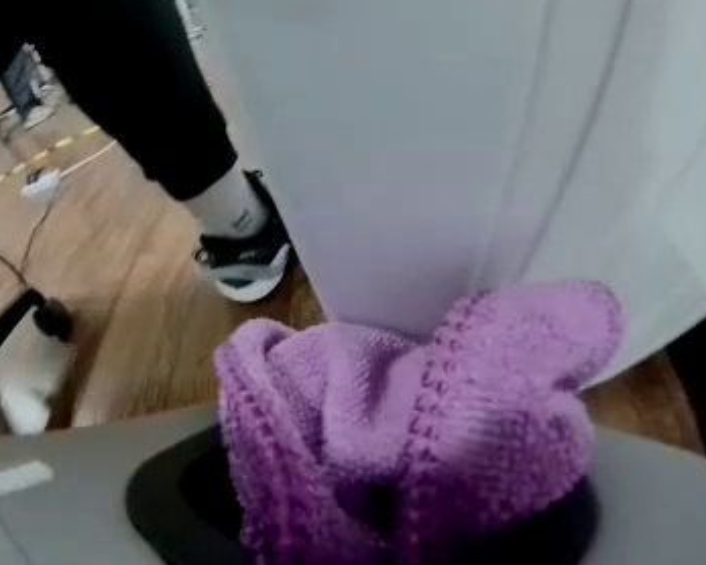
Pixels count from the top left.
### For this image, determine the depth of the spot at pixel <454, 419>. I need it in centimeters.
About 5.8 centimeters from the camera.

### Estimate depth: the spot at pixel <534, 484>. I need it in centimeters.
4.9 centimeters from the camera.

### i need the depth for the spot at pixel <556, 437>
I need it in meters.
Roughly 0.051 meters.

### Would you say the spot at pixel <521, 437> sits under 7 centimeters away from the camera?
Yes.

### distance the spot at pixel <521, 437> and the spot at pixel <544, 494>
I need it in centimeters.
Roughly 1.2 centimeters.

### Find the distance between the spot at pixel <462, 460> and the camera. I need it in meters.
0.056 meters or so.

